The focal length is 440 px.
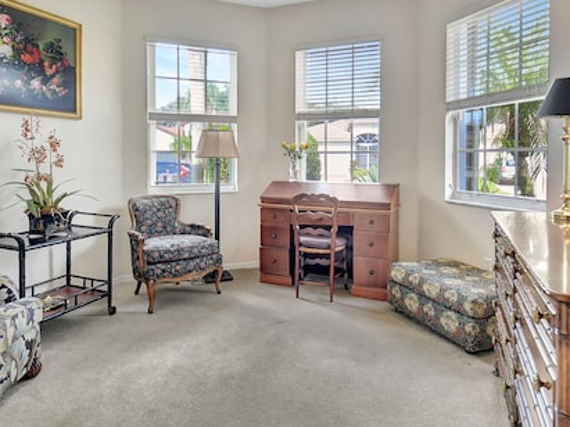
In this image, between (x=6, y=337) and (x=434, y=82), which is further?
(x=434, y=82)

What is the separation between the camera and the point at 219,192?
176 inches

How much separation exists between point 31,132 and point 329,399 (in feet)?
9.74

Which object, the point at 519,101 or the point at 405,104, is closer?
the point at 519,101

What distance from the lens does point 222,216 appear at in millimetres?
4781

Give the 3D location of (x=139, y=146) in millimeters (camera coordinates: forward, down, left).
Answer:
(4391, -681, 1457)

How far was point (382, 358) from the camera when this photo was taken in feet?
9.09

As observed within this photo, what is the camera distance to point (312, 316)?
3.52 meters

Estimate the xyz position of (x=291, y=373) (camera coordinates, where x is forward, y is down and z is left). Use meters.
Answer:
(2.59, 0.92, -0.04)

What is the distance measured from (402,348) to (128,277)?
2.84 metres

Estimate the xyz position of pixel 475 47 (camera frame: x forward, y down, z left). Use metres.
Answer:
(3.46, -1.36, -1.55)

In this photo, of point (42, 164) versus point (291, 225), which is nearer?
point (42, 164)

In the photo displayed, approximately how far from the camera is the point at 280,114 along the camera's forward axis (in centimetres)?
476

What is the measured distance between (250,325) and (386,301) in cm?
126

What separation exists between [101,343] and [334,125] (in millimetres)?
2940

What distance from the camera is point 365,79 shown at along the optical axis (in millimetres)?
4344

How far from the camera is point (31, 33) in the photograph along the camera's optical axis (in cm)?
338

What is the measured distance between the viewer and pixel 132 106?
433 cm

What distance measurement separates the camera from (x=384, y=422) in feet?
6.94

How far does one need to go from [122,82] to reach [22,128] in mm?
1178

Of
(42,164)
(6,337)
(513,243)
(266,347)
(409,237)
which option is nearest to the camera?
(513,243)

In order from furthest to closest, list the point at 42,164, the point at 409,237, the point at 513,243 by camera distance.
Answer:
the point at 409,237, the point at 42,164, the point at 513,243

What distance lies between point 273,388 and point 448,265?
1.78 m
